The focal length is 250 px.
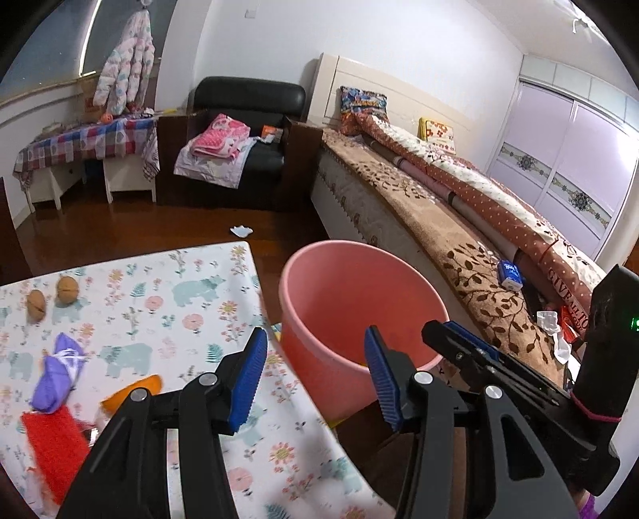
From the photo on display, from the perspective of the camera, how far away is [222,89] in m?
1.264

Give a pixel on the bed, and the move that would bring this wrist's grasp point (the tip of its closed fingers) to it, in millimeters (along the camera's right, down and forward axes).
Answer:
(439,224), offset (335, -163, 478)

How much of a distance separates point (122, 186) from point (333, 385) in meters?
1.641

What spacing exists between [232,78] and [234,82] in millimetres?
54

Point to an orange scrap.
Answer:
[122,396]

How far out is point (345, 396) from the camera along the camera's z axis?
0.828ft

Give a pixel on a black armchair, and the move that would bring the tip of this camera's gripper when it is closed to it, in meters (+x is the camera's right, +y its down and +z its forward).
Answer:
[265, 166], offset (-0.280, -0.591, 1.084)

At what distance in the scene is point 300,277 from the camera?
32.1 centimetres

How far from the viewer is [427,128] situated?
1725 mm

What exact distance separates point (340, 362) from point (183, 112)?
1.524 metres

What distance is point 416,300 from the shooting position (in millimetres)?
350

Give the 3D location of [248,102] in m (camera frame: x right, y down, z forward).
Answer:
(-0.476, -1.150, 1.350)

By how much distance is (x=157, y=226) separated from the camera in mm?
1092

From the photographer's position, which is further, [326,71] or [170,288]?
[326,71]

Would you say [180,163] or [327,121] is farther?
[327,121]

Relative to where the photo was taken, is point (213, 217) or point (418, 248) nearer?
point (418, 248)

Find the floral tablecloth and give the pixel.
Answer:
(192, 304)

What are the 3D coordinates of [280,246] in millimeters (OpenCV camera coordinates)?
(-182, -121, 1193)

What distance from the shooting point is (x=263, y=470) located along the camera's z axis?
147 mm

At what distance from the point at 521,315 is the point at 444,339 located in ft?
1.332

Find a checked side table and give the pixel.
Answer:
[88,140]

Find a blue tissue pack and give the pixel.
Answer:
(511, 274)

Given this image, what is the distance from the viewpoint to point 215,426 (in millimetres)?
62
